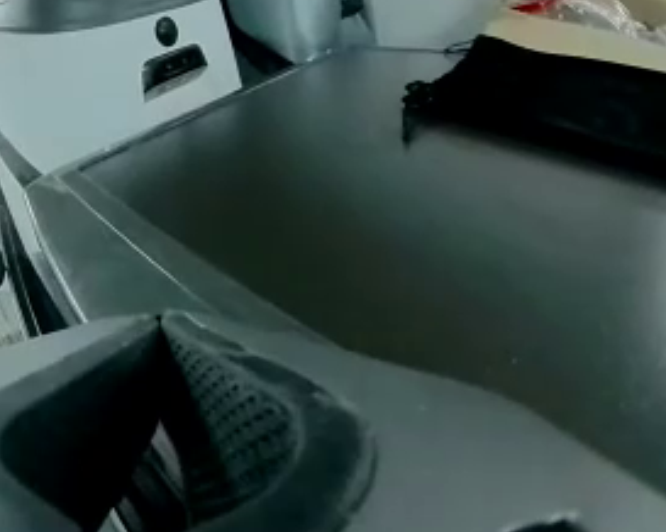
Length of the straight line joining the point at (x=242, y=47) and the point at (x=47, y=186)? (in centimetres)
95.2 centimetres

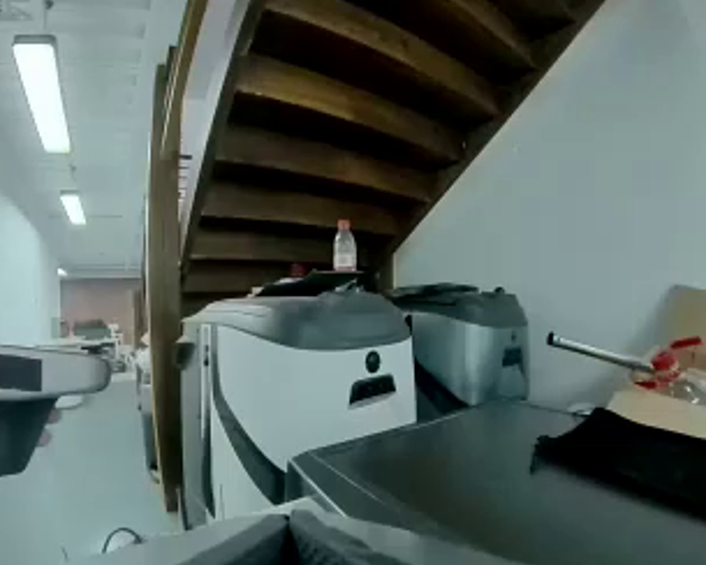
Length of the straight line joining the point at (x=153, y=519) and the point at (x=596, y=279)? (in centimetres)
229.2 centimetres

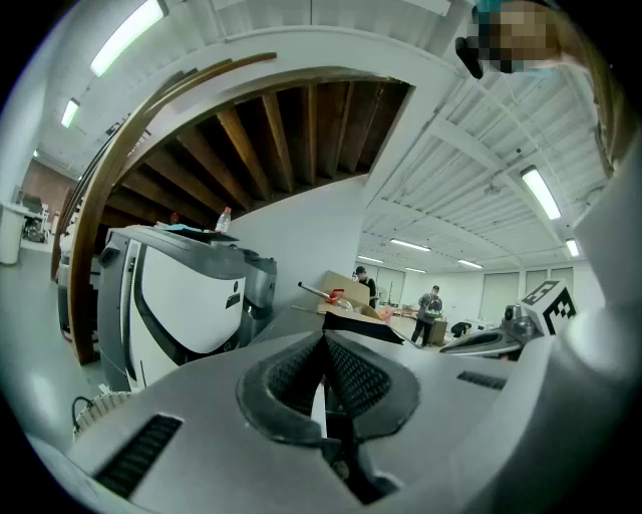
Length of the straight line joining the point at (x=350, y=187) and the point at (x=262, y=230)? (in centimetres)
123.4 centimetres

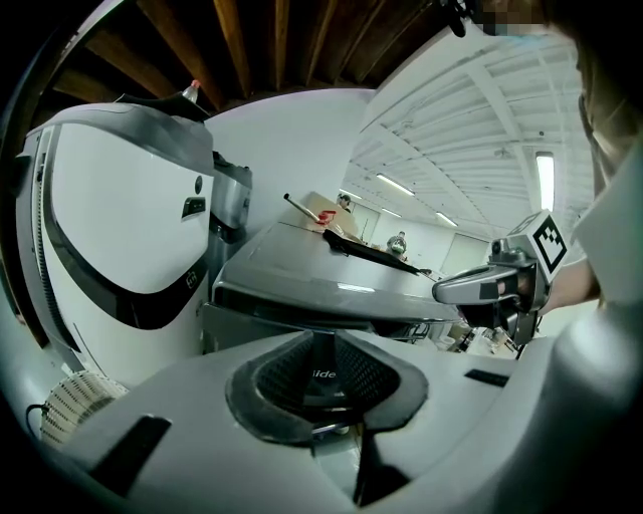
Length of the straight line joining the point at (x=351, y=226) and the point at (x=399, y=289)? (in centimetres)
136.5 centimetres

